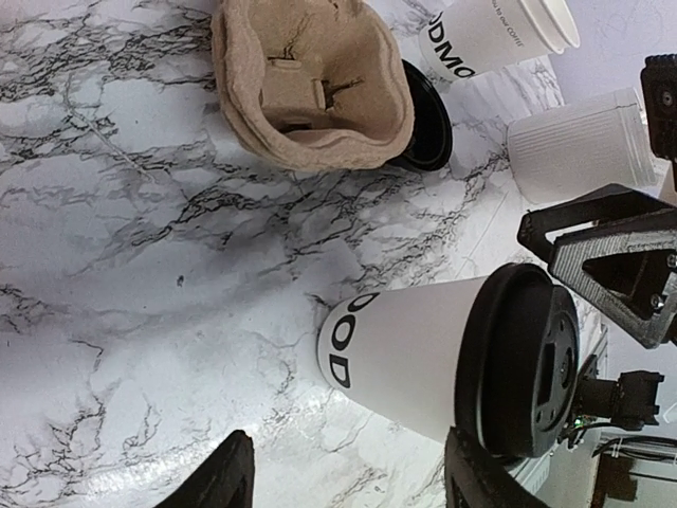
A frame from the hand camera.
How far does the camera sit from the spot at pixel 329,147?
The estimated depth of the spot at pixel 329,147 from the camera is 15 centimetres.
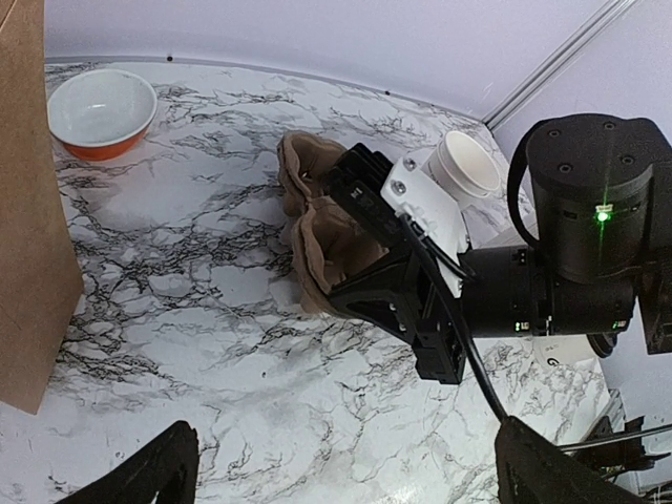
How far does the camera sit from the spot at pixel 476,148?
The estimated depth of the spot at pixel 476,148 from the camera is 41 centimetres.
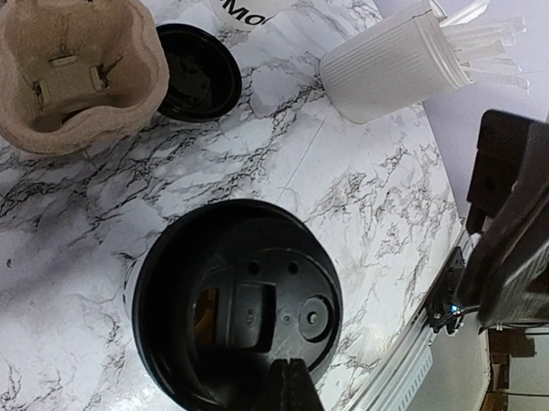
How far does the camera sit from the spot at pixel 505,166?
The estimated depth of the spot at pixel 505,166 from the camera is 10 centimetres.
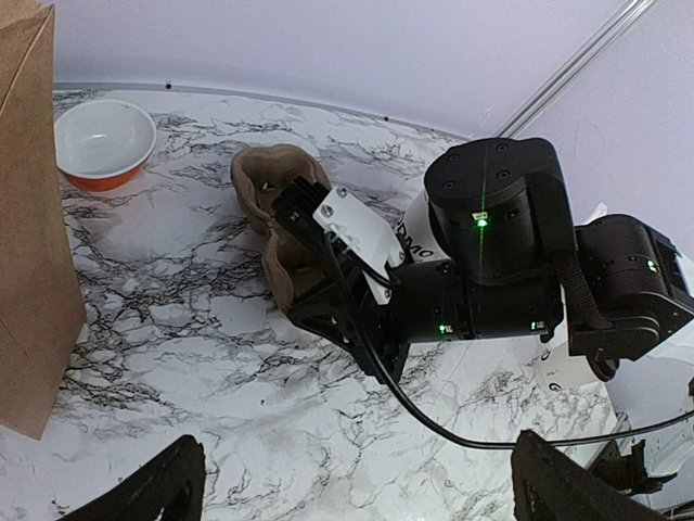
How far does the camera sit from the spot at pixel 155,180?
The estimated depth of the spot at pixel 155,180 from the camera is 36 centimetres.
